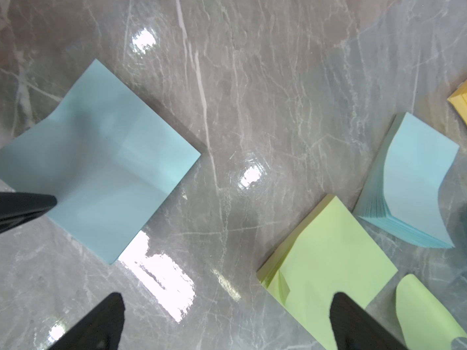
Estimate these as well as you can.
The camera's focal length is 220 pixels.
<question>Measuring how far the green page at column 334, row 259 is from the blue page at column 103, row 156, with the tape's end hooked on the blue page at column 103, row 156, which way does the tape run across the photo: left or right?</question>
<answer>right</answer>
<question>Which direction, left or right, must x grow across the image so that the green page at column 334, row 259 gets a larger x than the blue page at column 103, row 156?</question>
<answer>right</answer>
